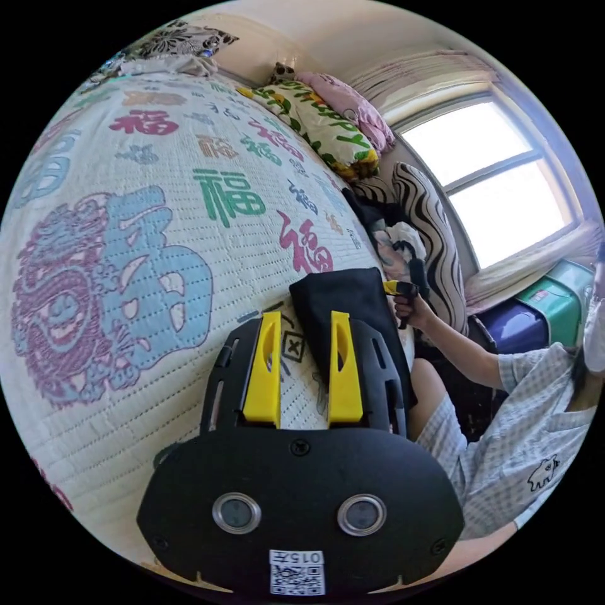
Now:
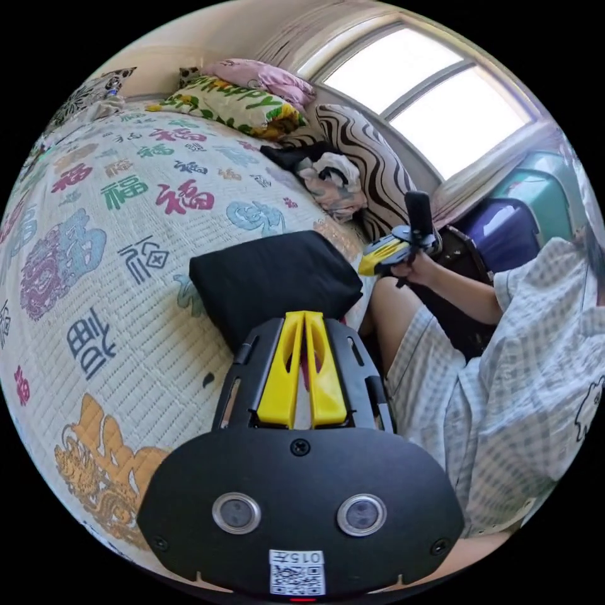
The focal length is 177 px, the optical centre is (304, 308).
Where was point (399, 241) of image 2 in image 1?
moved
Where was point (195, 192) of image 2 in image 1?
[315, 241]
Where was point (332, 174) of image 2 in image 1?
[405, 249]
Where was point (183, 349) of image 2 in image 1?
hidden
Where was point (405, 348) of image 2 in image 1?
[428, 429]
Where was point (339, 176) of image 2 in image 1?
[411, 252]
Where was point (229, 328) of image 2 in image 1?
hidden
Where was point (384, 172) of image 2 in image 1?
[445, 259]
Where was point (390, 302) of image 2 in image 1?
[422, 386]
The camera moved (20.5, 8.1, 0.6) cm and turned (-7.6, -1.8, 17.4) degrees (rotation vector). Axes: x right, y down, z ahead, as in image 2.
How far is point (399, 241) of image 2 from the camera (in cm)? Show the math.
Match in image 1: it moved, so can't triangulate
Depth ~ 28.7 cm
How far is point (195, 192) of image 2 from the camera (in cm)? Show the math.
Match in image 1: (315, 241)
Lens distortion: too large to triangulate
Depth ~ 26.3 cm
